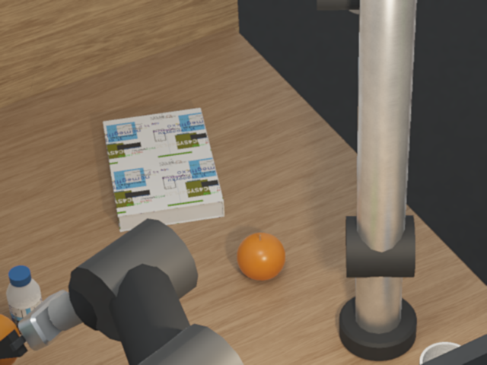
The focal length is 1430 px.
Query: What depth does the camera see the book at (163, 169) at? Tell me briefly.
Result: I'd estimate 224 centimetres.
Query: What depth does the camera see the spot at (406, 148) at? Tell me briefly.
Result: I'd estimate 174 centimetres.
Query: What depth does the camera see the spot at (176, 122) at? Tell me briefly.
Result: I'd estimate 233 centimetres.
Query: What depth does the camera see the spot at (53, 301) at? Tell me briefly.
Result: I'd estimate 175 centimetres.
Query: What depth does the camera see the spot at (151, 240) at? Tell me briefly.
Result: I'd estimate 168 centimetres.
